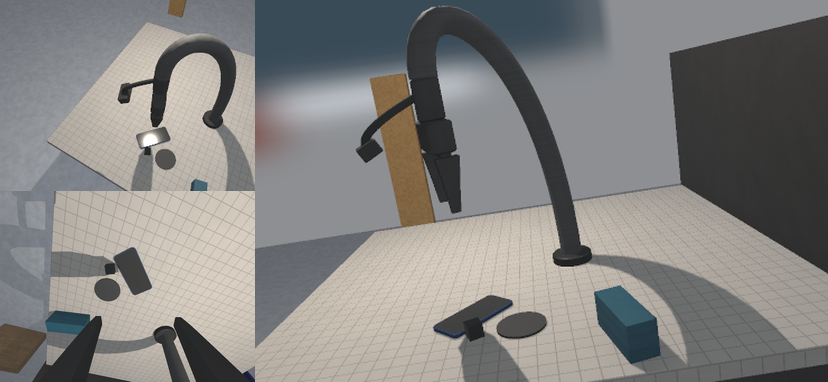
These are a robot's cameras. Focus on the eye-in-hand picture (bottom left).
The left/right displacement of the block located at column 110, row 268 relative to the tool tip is 6.9 centimeters to the left.
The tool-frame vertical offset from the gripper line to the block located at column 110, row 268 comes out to 1.8 centimeters up.
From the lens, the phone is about 33.0 centimeters away.
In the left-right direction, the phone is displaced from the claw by 0.2 centimeters to the left.
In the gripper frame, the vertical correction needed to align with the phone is 0.5 centimeters up.
